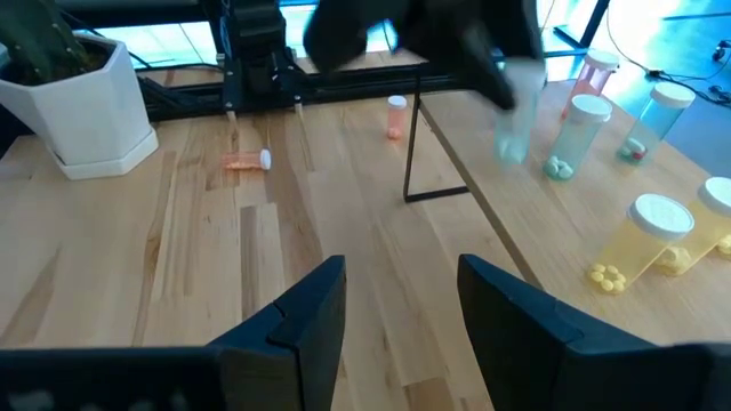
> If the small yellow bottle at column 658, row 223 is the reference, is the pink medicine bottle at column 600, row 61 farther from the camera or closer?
Farther
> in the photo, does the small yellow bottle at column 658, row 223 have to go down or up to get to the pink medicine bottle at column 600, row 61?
Up
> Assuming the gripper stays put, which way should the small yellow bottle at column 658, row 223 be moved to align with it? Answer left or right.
Left
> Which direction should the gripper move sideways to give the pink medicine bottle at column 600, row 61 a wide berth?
Left
